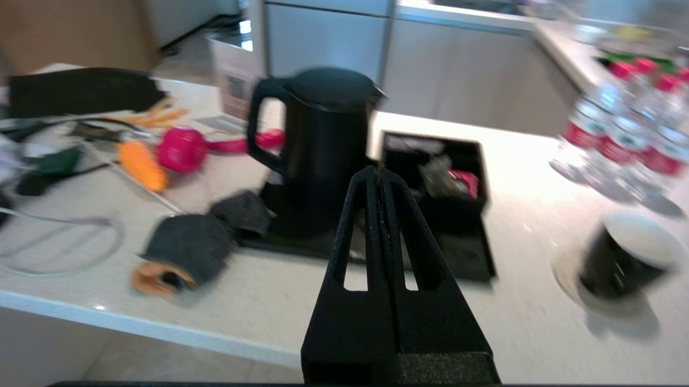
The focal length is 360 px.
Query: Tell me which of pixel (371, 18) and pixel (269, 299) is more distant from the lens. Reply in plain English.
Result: Pixel (371, 18) is further away.
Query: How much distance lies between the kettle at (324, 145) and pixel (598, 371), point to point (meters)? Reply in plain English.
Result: 0.426 m or so.
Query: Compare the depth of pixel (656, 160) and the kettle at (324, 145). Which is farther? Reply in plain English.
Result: Pixel (656, 160) sits farther back.
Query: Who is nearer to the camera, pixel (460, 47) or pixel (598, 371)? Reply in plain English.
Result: Looks like pixel (598, 371).
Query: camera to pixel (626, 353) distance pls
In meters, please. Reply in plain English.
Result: Depth: 0.415 m.
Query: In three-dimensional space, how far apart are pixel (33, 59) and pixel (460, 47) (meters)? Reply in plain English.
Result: They're about 2.324 m apart.
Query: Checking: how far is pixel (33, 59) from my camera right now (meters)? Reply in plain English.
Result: Somewhere near 1.972 m.
